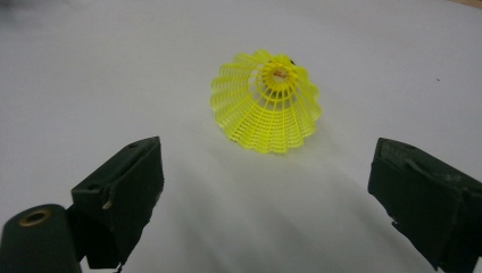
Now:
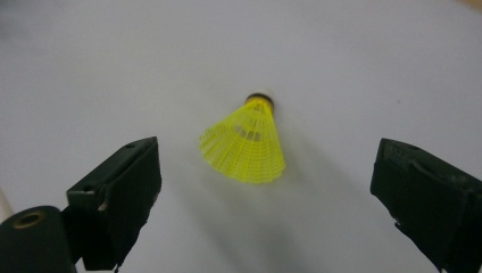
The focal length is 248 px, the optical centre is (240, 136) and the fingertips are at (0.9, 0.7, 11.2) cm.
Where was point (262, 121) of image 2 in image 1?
[283, 87]
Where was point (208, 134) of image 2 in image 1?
[221, 96]
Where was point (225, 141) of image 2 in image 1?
[241, 106]
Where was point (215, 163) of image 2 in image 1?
[228, 128]
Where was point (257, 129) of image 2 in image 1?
[278, 96]
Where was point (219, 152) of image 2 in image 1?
[234, 117]
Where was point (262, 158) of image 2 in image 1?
[282, 127]
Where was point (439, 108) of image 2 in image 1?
out of view
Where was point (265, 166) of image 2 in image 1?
[285, 135]
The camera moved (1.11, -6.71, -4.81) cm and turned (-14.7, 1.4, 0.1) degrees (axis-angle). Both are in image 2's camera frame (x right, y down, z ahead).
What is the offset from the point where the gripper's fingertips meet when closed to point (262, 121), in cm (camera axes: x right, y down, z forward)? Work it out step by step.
Same point in image 1: (283, 87)
Lens distortion: small
With the camera's turn undone = (283, 87) rotated by (14.7, -1.4, -0.1) degrees = (280, 16)
Parallax in y = 16 − 121 = -105 px
Pixels from centre = 16 − 136 = -120 px
Depth = (focal length × move down − pixels from centre × move ahead) / parallax = (248 × (-6.71) − (-120) × (-4.81)) / (-105) = (-1664.08 − 577.2) / (-105) = -2241.28 / (-105) = 21.3 cm
Right of the camera = (x − centre x) × depth / focal length = (262 − 240) × 21.3 / 248 = 1.9 cm
Down from the camera = (y − centre y) × depth / focal length = (121 − 136) × 21.3 / 248 = -1.3 cm
Offset = (right, down, depth) − fingertips = (1.9, -1.3, 21.3) − (0.9, 0.7, 11.2) = (1.0, -2.0, 10.1) cm
Would the fingertips close on that exact spot? no
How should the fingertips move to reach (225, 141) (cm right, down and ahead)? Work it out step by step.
Same point in image 1: (241, 106)
Lens distortion: small
With the camera's turn undone = (241, 106) rotated by (14.7, -1.4, -0.1) degrees = (235, 38)
Parallax in y = 38 − 141 = -103 px
Pixels from centre = 38 − 136 = -98 px
Depth = (focal length × move down − pixels from centre × move ahead) / parallax = (248 × (-6.71) − (-98) × (-4.81)) / (-103) = (-1664.08 − 471.38) / (-103) = -2135.46 / (-103) = 20.7 cm
Right of the camera = (x − centre x) × depth / focal length = (225 − 240) × 20.7 / 248 = -1.3 cm
Down from the camera = (y − centre y) × depth / focal length = (141 − 136) × 20.7 / 248 = 0.4 cm
Offset = (right, down, depth) − fingertips = (-1.3, 0.4, 20.7) − (0.9, 0.7, 11.2) = (-2.2, -0.3, 9.5) cm
Would the fingertips close on that exact spot? no
